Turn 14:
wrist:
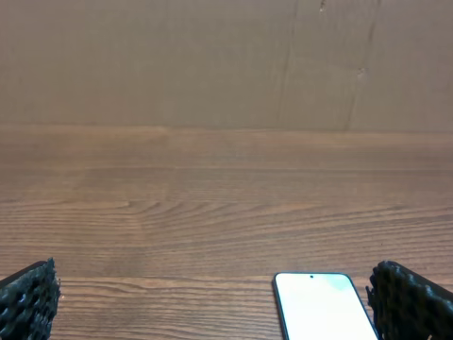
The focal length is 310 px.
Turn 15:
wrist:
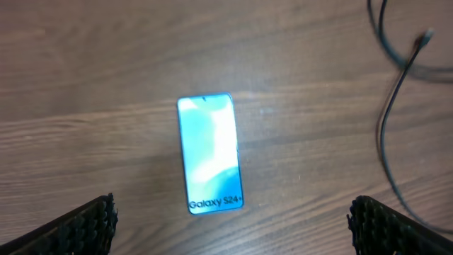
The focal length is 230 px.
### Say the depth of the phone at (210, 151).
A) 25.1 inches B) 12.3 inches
B)

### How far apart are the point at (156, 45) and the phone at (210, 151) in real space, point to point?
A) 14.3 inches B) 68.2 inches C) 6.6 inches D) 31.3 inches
C)

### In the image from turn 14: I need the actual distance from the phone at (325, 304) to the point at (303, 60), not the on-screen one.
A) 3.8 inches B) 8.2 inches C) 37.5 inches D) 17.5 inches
D)

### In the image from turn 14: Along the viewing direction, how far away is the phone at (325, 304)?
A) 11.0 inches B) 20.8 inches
A)

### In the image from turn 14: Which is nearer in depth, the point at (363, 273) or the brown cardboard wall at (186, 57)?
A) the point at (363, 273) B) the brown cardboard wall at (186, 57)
A)

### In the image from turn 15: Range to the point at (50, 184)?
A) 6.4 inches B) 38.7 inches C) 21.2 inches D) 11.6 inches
D)

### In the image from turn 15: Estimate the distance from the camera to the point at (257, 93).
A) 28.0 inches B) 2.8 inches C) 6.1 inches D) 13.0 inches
D)

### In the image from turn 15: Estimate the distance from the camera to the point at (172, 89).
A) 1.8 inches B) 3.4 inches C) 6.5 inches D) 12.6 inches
D)

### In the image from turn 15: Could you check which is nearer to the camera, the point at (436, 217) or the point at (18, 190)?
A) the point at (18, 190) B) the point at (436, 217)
A)

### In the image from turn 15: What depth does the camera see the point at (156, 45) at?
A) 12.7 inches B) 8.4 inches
A)

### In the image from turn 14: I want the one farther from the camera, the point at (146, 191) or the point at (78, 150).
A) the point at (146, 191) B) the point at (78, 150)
B)

